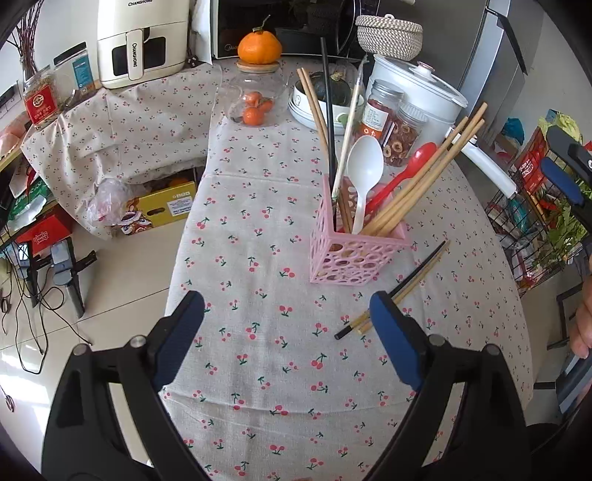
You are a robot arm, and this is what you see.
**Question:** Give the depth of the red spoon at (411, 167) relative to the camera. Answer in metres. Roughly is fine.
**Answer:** It's roughly 0.20 m from the lens.

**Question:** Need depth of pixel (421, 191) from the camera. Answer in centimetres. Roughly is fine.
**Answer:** Estimated at 16 cm.

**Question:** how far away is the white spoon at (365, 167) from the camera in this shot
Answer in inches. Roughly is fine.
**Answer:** Close to 8 in.

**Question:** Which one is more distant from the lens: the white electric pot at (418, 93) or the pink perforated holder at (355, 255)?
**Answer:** The white electric pot is deeper.

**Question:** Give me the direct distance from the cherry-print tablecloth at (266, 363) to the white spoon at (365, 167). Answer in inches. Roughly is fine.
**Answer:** 8 in or so.

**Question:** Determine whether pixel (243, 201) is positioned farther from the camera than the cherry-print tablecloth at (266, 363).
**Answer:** Yes

